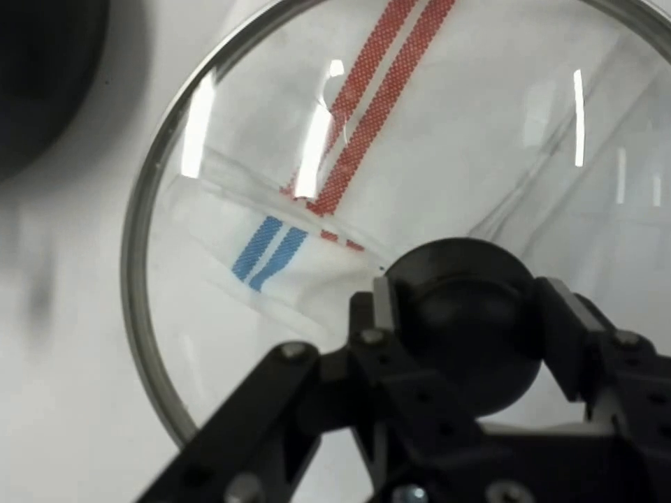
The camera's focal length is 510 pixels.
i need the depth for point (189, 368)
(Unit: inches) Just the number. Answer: 12.6
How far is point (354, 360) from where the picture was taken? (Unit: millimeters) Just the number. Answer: 118
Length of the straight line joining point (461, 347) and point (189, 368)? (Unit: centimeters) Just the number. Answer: 21.6
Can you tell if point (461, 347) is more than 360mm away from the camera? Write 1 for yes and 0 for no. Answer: 0
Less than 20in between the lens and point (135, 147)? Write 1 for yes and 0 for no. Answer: 1
